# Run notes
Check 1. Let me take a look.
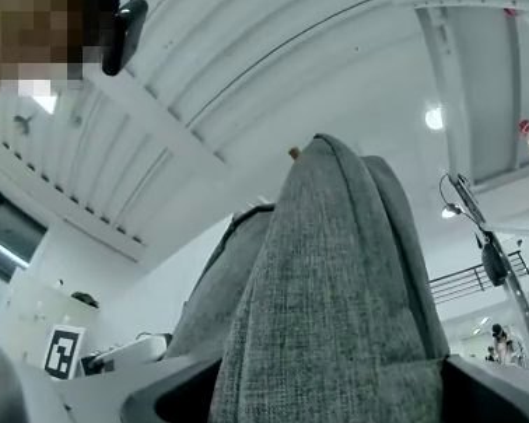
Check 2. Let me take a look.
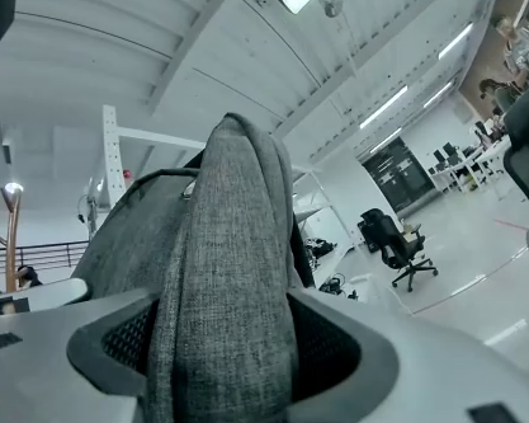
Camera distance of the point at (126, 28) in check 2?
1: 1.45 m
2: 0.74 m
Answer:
2
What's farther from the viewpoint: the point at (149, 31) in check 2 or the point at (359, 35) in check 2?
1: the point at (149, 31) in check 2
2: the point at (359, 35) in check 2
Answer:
2
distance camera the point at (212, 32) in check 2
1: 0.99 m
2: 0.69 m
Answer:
1
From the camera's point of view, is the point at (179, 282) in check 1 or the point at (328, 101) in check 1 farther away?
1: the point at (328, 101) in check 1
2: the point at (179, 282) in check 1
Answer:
2
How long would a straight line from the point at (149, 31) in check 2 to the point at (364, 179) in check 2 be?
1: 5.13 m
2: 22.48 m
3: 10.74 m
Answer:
1
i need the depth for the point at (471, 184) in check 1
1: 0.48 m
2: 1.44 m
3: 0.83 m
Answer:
1
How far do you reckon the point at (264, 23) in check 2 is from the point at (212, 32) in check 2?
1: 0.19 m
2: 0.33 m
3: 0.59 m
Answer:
3
